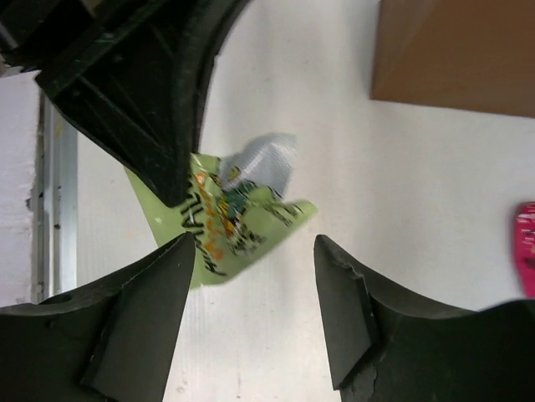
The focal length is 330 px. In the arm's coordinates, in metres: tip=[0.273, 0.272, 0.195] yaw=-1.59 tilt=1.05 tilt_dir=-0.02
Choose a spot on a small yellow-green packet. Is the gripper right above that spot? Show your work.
Small yellow-green packet: pixel (236, 215)
Spot straight below the gripper: (255, 245)
Error right in the picture ≈ -0.010 m
Error up in the picture ≈ 0.015 m
Picture right, in the arm's axes = (cos(yaw), sin(yaw)) = (cos(-1.59), sin(-1.59)) = (-0.019, -1.000)
Picture up, in the arm's axes = (-sin(yaw), cos(yaw)) = (1.000, -0.019)
Move = error right × picture right + error up × picture up = -0.010 × (-0.019, -1.000) + 0.015 × (1.000, -0.019) = (0.015, 0.010) m
New position = tip + move = (0.273, 0.272) + (0.015, 0.010) = (0.288, 0.282) m
Length of the move = √(0.015² + 0.010²) = 0.018 m
Lined up (within 0.02 m)? 0.018 < 0.02, so yes
